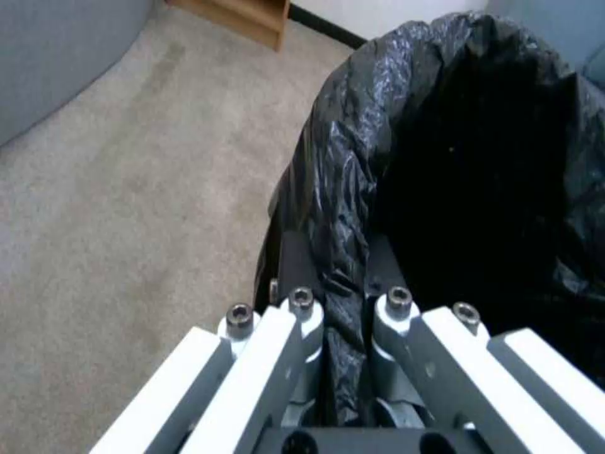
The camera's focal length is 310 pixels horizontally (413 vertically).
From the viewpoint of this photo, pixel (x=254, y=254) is 57.7 cm away.
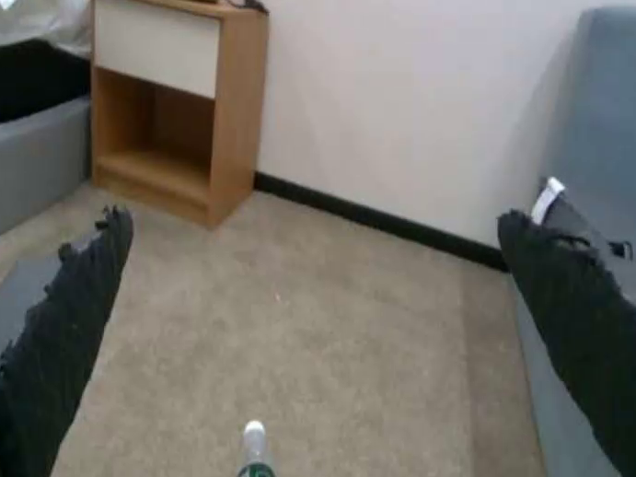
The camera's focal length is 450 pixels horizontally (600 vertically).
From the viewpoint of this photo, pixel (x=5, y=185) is 97.6 cm away.
